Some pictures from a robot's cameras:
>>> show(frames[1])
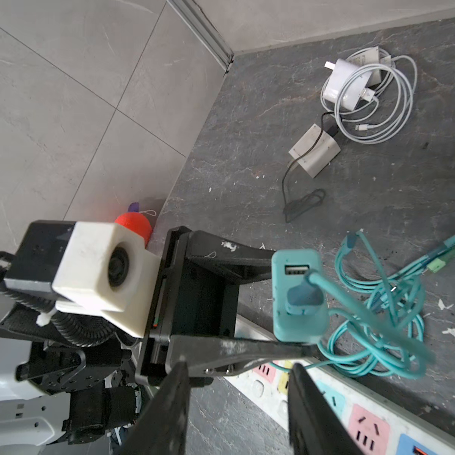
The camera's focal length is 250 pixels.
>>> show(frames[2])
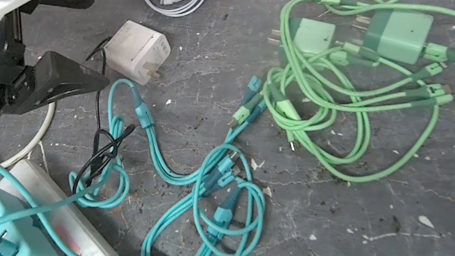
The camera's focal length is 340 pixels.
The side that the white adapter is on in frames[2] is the left.
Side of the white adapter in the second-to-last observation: right.
